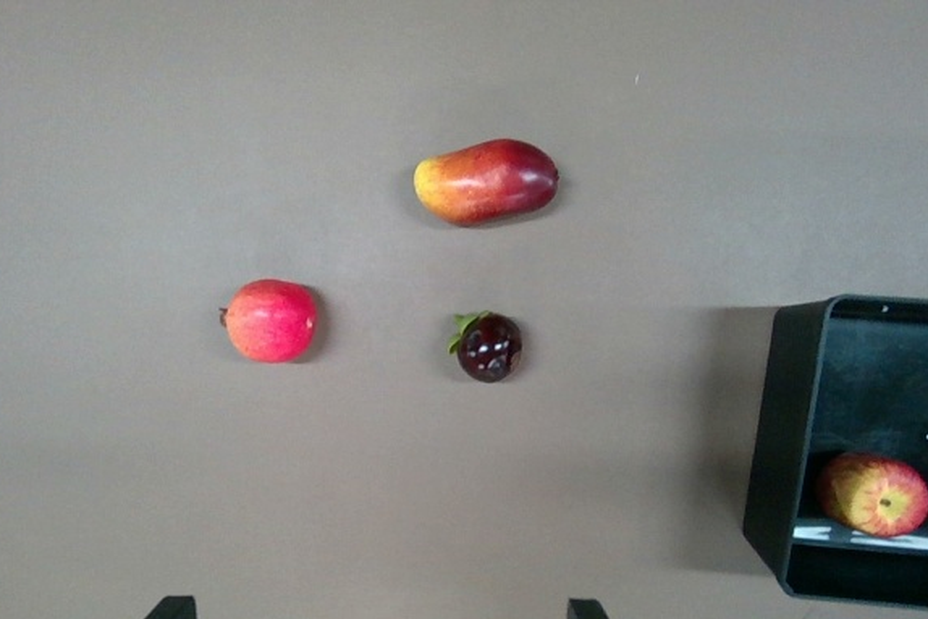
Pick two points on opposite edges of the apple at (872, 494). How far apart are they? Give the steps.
True size ≈ 6.5 cm
Opposite edges: (861, 531), (885, 458)
Size in the image = √((885 − 861)² + (531 − 458)²) = 77 px
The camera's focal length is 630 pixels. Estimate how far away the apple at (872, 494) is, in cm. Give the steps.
Distance = focal length × true size ÷ size in the image = 630 × 6.5 ÷ 77 = 53.2 cm
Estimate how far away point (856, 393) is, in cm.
56.8
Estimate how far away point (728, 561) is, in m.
0.605
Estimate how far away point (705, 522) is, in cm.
60.1
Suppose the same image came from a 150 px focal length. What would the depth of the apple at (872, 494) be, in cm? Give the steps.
Distance = focal length × true size ÷ size in the image = 150 × 6.5 ÷ 77 = 12.7 cm
